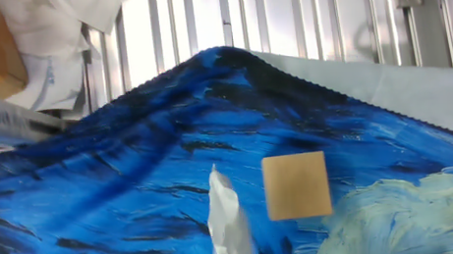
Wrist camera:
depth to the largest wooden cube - 41 centimeters
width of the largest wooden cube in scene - 6 centimeters
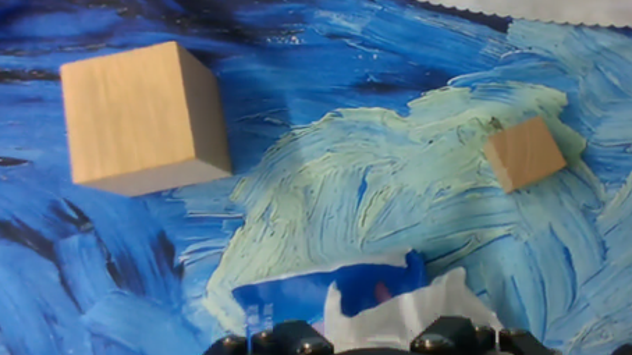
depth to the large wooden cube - 30 centimeters
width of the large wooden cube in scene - 8 centimeters
